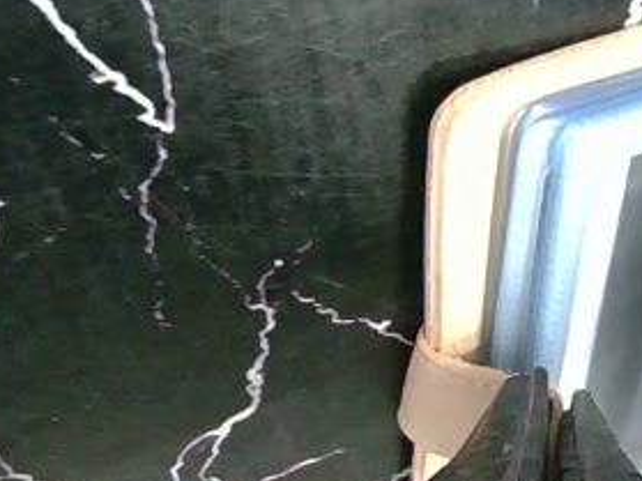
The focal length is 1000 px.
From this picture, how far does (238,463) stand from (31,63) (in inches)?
2.93

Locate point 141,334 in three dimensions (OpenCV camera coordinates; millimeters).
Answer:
(-21, 12, 130)

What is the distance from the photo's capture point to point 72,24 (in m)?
0.101

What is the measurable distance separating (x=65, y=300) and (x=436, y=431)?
0.060 meters

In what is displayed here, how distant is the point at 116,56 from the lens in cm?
10.5

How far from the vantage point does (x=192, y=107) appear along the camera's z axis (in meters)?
0.112

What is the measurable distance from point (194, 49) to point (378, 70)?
22 millimetres

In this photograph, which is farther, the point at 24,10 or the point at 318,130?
the point at 318,130

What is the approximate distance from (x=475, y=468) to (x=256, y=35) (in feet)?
0.166

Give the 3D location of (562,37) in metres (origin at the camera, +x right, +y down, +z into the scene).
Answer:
(0.031, -0.026, 0.127)

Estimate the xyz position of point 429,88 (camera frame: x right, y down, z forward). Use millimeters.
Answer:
(14, -19, 123)

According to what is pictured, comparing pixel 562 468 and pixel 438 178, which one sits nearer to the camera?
pixel 562 468

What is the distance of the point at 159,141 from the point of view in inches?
4.45

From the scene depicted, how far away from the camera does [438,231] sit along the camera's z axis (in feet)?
0.437

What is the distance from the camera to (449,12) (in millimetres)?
117

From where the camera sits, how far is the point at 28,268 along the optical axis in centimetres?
11.7

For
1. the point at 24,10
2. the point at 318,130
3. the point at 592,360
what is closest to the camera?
the point at 24,10

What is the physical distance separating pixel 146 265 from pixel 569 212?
0.169 ft

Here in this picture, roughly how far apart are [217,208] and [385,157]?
0.022 metres

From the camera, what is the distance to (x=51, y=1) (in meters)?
0.099

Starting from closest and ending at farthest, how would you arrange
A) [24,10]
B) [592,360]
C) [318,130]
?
[24,10] → [318,130] → [592,360]

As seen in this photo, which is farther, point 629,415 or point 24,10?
point 629,415

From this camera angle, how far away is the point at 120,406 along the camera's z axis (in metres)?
0.137
